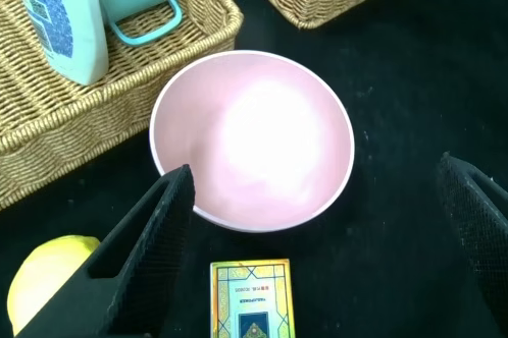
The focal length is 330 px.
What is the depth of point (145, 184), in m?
0.276
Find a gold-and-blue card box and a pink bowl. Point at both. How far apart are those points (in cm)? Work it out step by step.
Gold-and-blue card box: pixel (252, 324), depth ~ 23.8 cm
Pink bowl: pixel (250, 121), depth ~ 30.3 cm
Gap in the image plane ~ 15.9 cm
Depth gap = 30.3 - 23.8 = 6.5 cm
Distance = sqrt(gap in the image plane**2 + depth gap**2) = sqrt(15.9**2 + 6.5**2) = 17.2 cm
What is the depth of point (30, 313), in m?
0.182
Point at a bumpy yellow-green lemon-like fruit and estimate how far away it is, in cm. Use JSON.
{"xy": [57, 258], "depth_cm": 19.7}
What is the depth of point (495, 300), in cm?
8.8
